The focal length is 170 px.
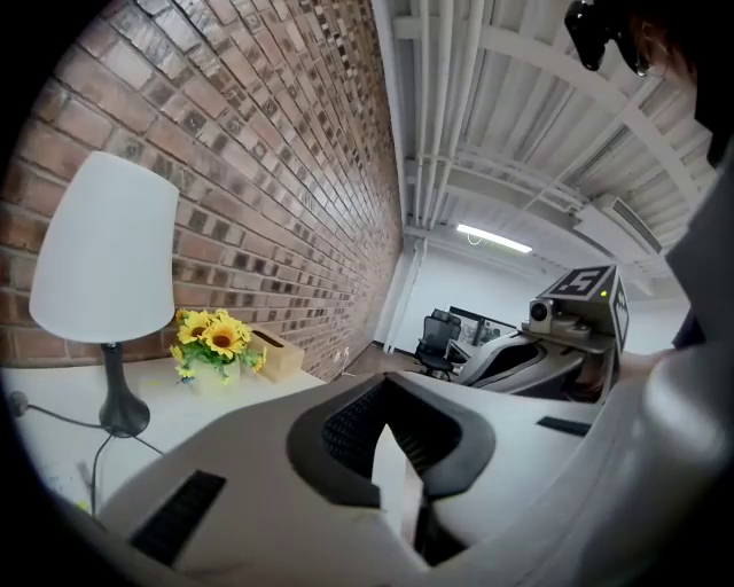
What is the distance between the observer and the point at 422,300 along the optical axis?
3.523 meters

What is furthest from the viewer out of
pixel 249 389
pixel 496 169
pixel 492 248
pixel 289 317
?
pixel 492 248

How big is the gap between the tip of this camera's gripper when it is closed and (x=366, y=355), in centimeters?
290.9

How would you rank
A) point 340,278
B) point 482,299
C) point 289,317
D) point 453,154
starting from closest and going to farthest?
point 289,317 < point 340,278 < point 453,154 < point 482,299

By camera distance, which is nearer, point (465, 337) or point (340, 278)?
point (340, 278)

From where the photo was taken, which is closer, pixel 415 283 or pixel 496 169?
pixel 496 169

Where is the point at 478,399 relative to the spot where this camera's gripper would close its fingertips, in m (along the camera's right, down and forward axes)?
(0.035, -0.004, -0.049)

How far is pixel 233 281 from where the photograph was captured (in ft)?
1.379

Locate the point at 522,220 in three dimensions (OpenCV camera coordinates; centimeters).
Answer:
(233.5, -108.5, 225.6)

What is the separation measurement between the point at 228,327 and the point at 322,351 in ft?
3.377

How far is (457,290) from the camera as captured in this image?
348.9 cm

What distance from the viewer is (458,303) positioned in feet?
11.312

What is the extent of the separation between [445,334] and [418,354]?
56.7 centimetres

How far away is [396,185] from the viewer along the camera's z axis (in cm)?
173.7

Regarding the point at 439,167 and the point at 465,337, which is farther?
the point at 465,337

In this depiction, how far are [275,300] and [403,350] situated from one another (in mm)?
3166

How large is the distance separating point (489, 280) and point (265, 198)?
4.093 meters

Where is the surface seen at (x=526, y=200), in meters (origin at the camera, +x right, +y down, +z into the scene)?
(1.987, -1.175, 1.764)

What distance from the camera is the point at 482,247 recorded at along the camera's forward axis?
3121mm

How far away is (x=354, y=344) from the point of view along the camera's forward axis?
85.60 inches

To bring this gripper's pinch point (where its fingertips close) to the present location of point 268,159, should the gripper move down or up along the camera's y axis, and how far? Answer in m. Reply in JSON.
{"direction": "up", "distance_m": 0.425}

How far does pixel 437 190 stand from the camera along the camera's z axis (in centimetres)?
188.1

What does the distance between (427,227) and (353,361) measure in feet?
8.683

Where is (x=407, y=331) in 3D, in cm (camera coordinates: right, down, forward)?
(57.6, 92.4, 345.3)

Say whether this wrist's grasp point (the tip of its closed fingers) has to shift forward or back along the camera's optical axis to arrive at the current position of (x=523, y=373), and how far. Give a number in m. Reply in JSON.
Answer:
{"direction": "back", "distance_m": 0.019}

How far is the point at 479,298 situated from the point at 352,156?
3.619 m

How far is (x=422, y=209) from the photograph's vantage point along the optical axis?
249.3cm
